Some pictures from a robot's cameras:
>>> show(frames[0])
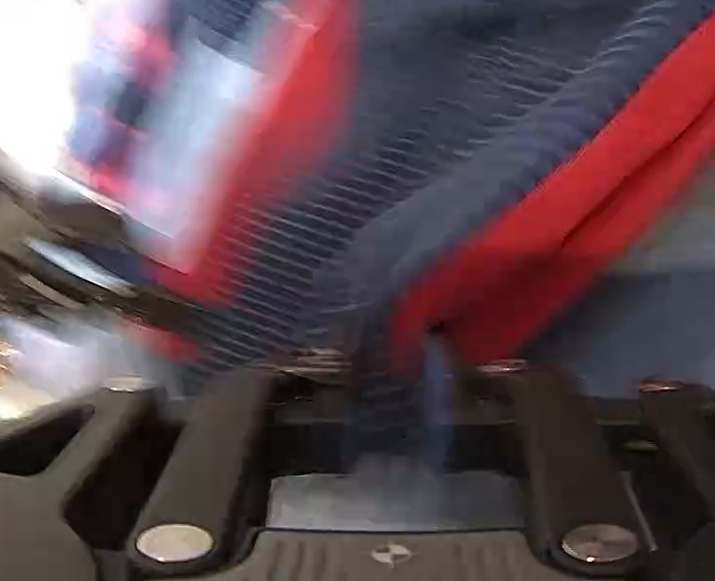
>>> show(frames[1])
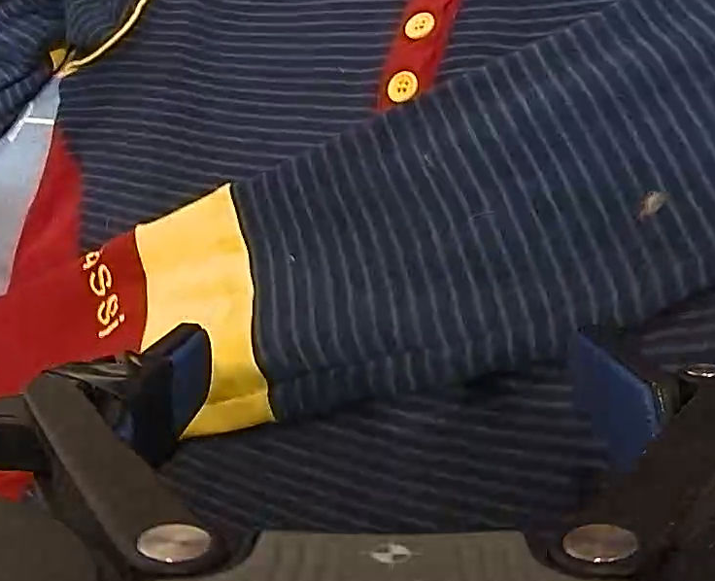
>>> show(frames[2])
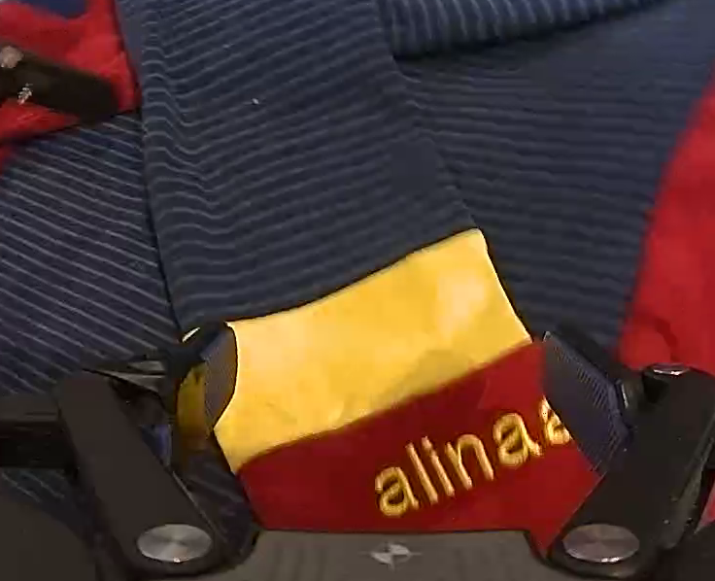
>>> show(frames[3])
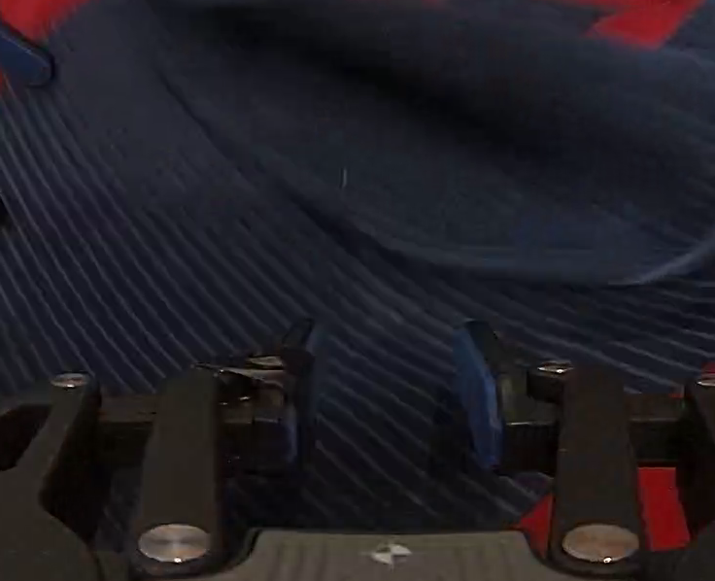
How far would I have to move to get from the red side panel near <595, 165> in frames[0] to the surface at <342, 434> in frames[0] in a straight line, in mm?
91

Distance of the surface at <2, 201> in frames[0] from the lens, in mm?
310

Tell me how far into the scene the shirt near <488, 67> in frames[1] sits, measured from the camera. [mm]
222

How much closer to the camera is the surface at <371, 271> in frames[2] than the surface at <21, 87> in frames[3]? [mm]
53

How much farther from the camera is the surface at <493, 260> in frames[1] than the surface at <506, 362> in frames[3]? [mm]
92

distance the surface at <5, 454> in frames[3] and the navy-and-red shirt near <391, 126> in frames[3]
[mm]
169

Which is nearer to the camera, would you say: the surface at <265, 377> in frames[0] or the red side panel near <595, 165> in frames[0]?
surface at <265, 377> in frames[0]

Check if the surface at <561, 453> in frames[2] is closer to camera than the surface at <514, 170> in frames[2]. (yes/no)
Yes

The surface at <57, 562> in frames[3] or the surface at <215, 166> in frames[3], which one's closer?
surface at <57, 562> in frames[3]

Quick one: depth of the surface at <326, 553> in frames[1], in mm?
61

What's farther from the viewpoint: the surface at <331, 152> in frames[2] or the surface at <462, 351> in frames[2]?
surface at <331, 152> in frames[2]

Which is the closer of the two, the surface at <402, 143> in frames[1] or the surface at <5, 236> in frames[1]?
surface at <402, 143> in frames[1]

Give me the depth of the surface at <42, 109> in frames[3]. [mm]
258

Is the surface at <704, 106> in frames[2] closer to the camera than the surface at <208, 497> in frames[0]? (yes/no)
No

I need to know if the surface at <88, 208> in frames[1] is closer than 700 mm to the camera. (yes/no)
Yes

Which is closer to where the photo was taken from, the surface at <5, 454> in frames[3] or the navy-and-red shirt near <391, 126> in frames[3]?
surface at <5, 454> in frames[3]

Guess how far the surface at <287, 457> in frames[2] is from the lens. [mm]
196

